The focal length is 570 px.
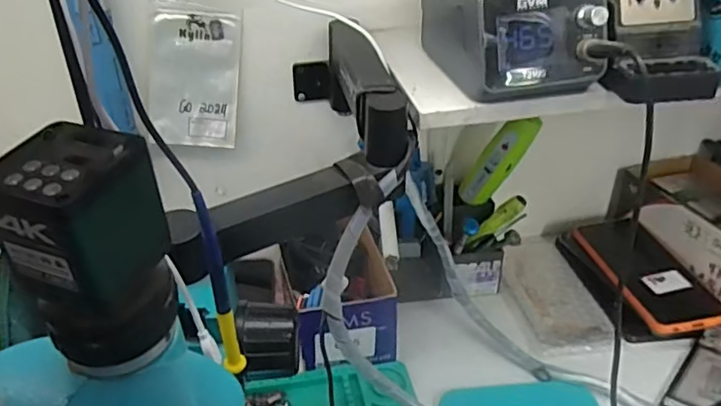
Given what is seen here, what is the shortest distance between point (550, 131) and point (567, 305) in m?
0.220

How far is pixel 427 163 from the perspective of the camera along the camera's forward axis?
2.129 feet

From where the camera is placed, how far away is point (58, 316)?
0.638ft

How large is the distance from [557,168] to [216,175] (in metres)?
0.426

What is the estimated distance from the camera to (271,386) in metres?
0.554

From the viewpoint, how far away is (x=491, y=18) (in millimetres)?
400

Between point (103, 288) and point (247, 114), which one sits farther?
point (247, 114)

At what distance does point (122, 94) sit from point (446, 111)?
1.005 ft

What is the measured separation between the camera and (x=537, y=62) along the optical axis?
16.44 inches

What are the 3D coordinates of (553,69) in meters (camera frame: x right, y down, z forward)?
(0.135, -0.095, 0.421)

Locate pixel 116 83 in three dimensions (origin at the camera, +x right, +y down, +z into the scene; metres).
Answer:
(-0.229, -0.112, 0.505)

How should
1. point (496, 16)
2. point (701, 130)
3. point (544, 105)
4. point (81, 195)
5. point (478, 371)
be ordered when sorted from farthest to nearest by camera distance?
point (701, 130), point (478, 371), point (544, 105), point (496, 16), point (81, 195)

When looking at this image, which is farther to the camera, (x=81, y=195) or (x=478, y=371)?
(x=478, y=371)

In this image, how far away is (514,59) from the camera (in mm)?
414

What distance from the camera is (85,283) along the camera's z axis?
0.582 ft

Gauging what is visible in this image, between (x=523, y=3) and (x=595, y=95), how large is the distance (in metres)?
0.094

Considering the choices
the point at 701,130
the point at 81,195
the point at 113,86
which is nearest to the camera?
the point at 81,195

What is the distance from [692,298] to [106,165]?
605 millimetres

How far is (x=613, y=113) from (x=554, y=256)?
0.621ft

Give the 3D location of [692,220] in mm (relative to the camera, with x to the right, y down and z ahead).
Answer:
(343, 17, 643)

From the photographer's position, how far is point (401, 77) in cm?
47.0

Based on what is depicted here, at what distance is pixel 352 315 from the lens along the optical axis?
0.537m

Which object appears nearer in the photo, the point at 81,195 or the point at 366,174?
the point at 81,195
